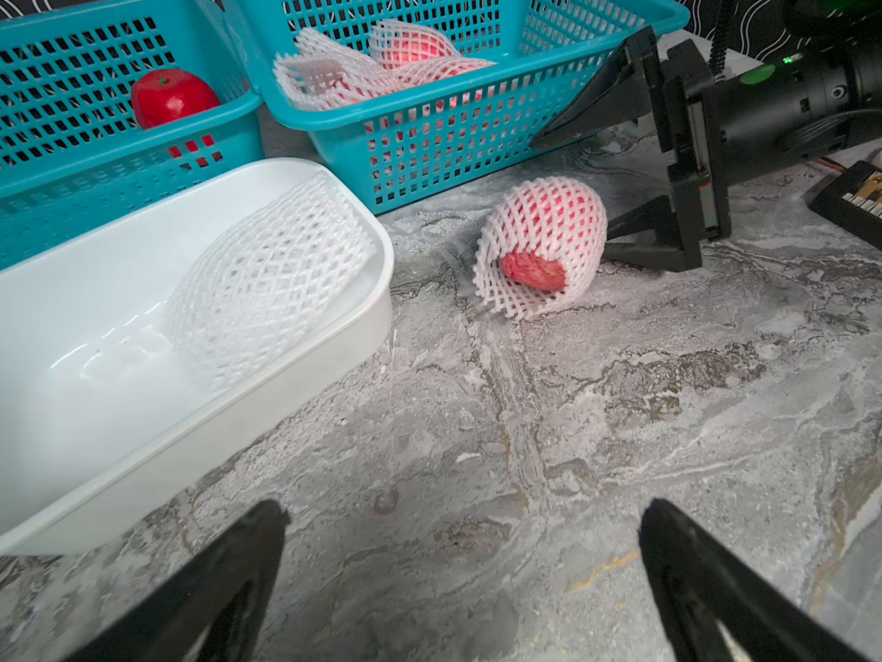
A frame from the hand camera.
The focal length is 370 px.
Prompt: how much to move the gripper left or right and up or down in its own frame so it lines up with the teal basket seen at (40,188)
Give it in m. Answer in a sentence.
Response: To line the gripper up with the teal basket seen at (40,188) in its own frame, it should move 0.244 meters to the left and 0.052 meters up.

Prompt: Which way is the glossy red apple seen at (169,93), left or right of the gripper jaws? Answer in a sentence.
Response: Horizontally, the glossy red apple seen at (169,93) is offset from the gripper to the left.

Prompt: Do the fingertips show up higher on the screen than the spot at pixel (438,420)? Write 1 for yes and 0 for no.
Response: 0.

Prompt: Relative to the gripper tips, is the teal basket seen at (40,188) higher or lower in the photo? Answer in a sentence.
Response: In the photo, the teal basket seen at (40,188) appears higher than the gripper tips.

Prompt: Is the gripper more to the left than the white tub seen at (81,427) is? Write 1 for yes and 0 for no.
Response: 0

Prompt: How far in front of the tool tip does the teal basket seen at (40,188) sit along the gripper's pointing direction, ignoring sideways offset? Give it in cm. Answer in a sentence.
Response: In the gripper's forward direction, the gap from the tips to the teal basket seen at (40,188) measures 15.8 centimeters.

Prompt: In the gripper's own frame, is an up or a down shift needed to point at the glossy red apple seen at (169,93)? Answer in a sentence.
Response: For pointing at the glossy red apple seen at (169,93), the required vertical shift in the tool frame is up.

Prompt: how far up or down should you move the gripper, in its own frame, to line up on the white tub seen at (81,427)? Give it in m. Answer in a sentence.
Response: In the gripper's frame, the vertical correction needed to align with the white tub seen at (81,427) is 0.076 meters down.

